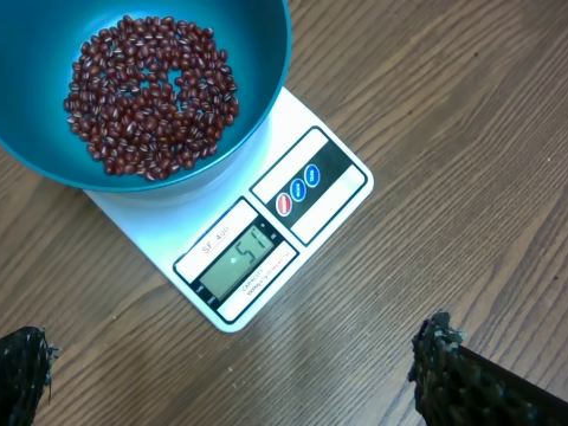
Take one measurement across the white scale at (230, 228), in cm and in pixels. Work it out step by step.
Physical size ≈ 15.3 cm
Edge pixels: (157, 267), (312, 112)
Size in the image = √((312 - 157)² + (267 - 112)²) = 219 px
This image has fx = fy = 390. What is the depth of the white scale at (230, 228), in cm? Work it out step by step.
Distance from the camera = focal length × physical size / size in the image = 390 × 15.3 / 219 = 27.2 cm
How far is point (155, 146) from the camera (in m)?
0.243
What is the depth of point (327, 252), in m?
0.278
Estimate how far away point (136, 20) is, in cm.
26.1
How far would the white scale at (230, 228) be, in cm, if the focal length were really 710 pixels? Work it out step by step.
Distance from the camera = focal length × physical size / size in the image = 710 × 15.3 / 219 = 49.6 cm
